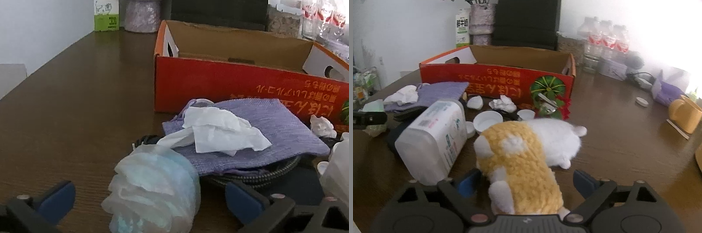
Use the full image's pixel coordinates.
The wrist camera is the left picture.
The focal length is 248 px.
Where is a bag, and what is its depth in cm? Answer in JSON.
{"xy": [153, 197], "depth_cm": 13.1}
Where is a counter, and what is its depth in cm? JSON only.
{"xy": [53, 124], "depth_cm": 27.9}
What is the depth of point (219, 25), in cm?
60.1
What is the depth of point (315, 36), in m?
0.577
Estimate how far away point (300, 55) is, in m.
0.447
